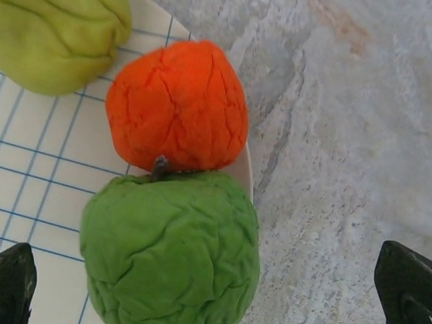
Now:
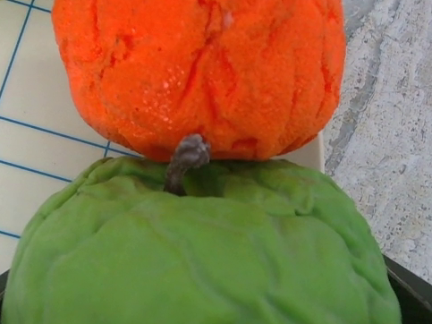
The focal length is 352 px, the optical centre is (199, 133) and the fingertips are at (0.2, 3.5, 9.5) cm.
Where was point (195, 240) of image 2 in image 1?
[164, 192]
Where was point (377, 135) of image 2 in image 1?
[291, 166]
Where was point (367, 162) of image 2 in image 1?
[285, 183]
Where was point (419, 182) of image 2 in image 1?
[319, 195]
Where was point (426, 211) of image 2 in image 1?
[324, 213]
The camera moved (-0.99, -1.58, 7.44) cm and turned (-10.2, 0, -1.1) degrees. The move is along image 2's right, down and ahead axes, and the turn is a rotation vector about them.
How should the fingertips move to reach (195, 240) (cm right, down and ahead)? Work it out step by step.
Match in image 1: (164, 192)
Lens distortion: small
With the camera's turn undone = (164, 192) rotated by (10.2, 0, 1.1) degrees = (164, 128)
Shift in y = 128 − 240 = -112 px
Pixels from centre = 128 − 133 = -5 px
Depth = (focal length × move down − pixels from centre × move ahead) / shift = (352 × (-1.58) − (-5) × 7.44) / (-112) = (-556.16 − (-37.2)) / (-112) = -518.96 / (-112) = 4.6 cm
Right of the camera = (x − centre x) × depth / focal length = (195 − 199) × 4.6 / 352 = -0.1 cm
Down from the camera = (y − centre y) × depth / focal length = (240 − 133) × 4.6 / 352 = 1.4 cm
Offset = (right, down, depth) − fingertips = (-0.1, 1.4, 4.6) − (0.2, 3.5, 9.5) = (-0.3, -2.1, -4.9) cm
Is that point where the fingertips would close? no
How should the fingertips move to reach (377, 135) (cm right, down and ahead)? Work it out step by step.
Match in image 1: (291, 166)
Lens distortion: small
With the camera's turn undone = (291, 166) rotated by (10.2, 0, 1.1) degrees = (291, 105)
Shift in x = 291 − 377 = -86 px
Pixels from centre = 291 − 199 = 92 px
Depth = (focal length × move right − pixels from centre × move ahead) / shift = (352 × (-0.99) − 92 × 7.44) / (-86) = (-348.48 − 684.48) / (-86) = -1032.96 / (-86) = 12.0 cm
Right of the camera = (x − centre x) × depth / focal length = (377 − 199) × 12.0 / 352 = 6.1 cm
Down from the camera = (y − centre y) × depth / focal length = (135 − 133) × 12.0 / 352 = 0.1 cm
Offset = (right, down, depth) − fingertips = (6.1, 0.1, 12.0) − (0.2, 3.5, 9.5) = (5.9, -3.4, 2.5) cm
Is that point where the fingertips would close? no
